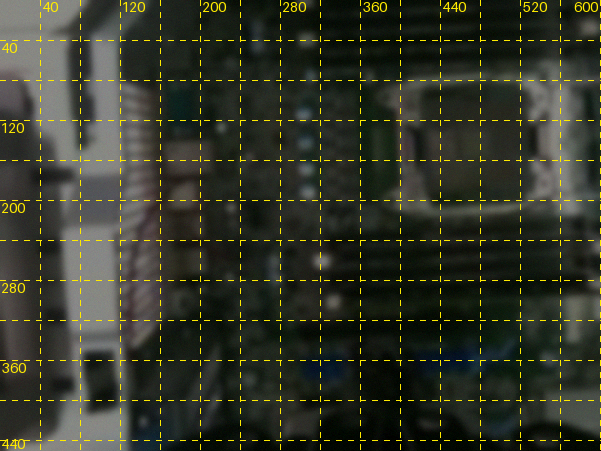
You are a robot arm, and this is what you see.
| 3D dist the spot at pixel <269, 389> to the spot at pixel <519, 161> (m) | 0.184 |
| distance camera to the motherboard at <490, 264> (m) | 0.358 |
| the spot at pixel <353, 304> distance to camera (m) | 0.363 |
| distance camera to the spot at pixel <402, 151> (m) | 0.353 |
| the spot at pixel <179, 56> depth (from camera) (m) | 0.337 |
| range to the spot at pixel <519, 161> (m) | 0.350 |
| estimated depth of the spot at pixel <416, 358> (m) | 0.366 |
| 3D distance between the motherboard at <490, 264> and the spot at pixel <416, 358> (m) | 0.066 |
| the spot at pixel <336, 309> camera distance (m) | 0.365 |
